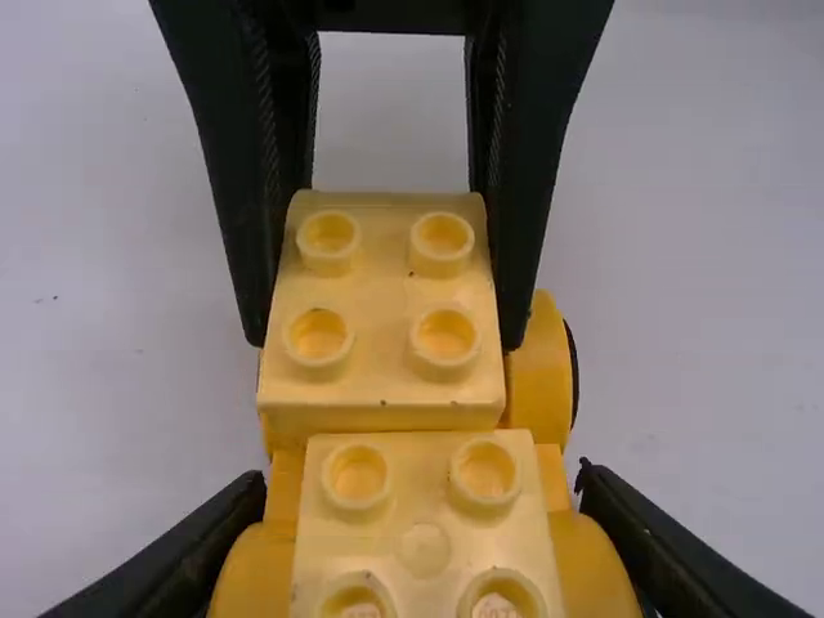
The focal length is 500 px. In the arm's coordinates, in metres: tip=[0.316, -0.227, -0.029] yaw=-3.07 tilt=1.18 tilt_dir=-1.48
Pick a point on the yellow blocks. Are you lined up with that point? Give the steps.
Yellow blocks: at (425, 547)
Where the gripper would land if it went straight down: (425, 496)
Error right in the image ≈ 0.002 m
Error up in the image ≈ -0.018 m
Image right, in the arm's axes = (cos(yaw), sin(yaw)) = (cos(-3.07), sin(-3.07)) = (-0.997, -0.072)
Image up, in the arm's axes = (-sin(yaw), cos(yaw)) = (0.072, -0.997)
Move = error right × image right + error up × image up = 0.002 × (-0.997, -0.072) + (-0.018) × (0.072, -0.997) = (-0.003, 0.018) m
New position = tip + move = (0.316, -0.227) + (-0.003, 0.018) = (0.313, -0.209) m
Length of the move = √((-0.003)² + 0.018²) = 0.018 m
Lined up (within 0.02 m)? 0.018 < 0.02, so yes
